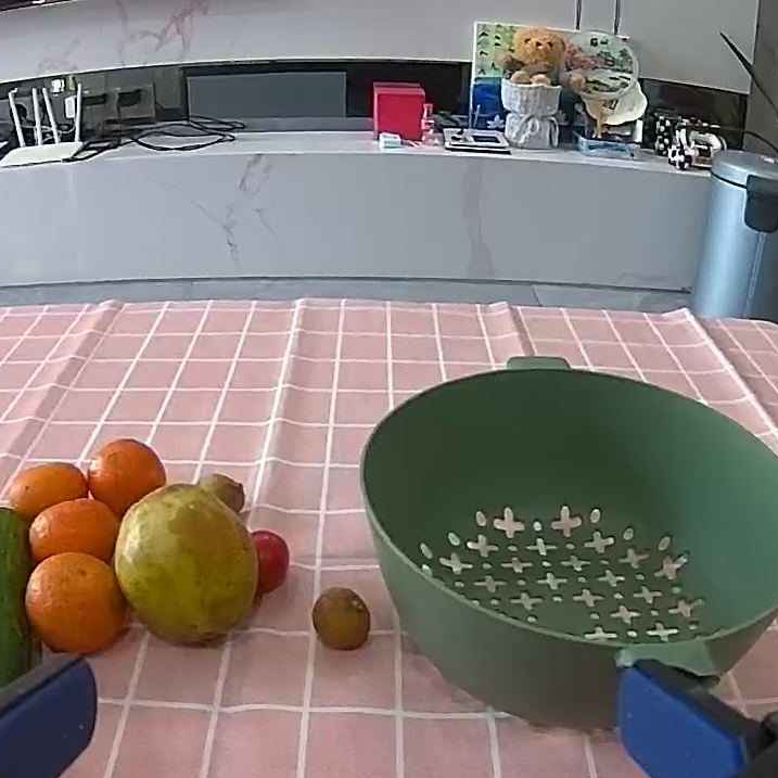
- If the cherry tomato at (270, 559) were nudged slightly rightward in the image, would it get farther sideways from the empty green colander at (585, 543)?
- No
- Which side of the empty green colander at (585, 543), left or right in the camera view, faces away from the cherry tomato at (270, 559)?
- Right
